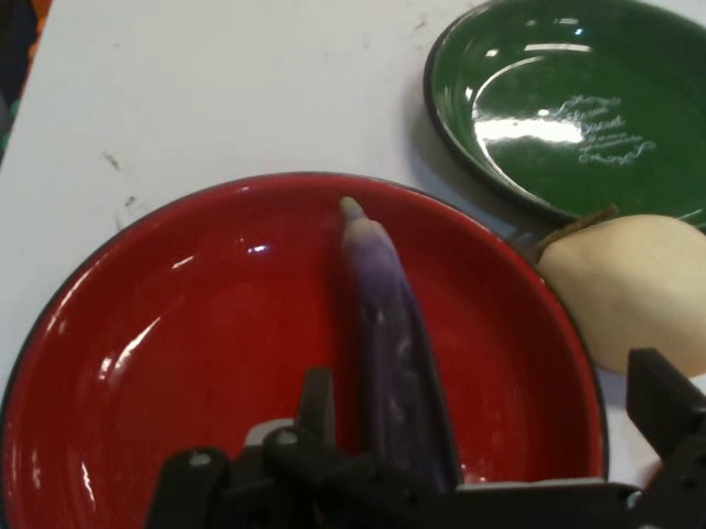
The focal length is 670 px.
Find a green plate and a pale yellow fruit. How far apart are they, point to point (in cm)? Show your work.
Green plate: at (573, 104), depth ≈ 44.5 cm
Pale yellow fruit: at (633, 290), depth ≈ 29.0 cm
Gap across the image ≈ 12.0 cm
Depth gap = 44.5 - 29.0 = 15.5 cm
Straight-line distance = √(gap across the image² + depth gap²) = √(12.0² + 15.5²) = 19.6 cm
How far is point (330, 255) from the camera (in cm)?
35.3
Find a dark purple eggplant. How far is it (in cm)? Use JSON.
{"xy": [392, 354], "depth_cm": 28.9}
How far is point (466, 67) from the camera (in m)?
0.440
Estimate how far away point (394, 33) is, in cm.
48.4
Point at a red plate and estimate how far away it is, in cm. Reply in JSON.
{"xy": [186, 330], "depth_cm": 32.6}
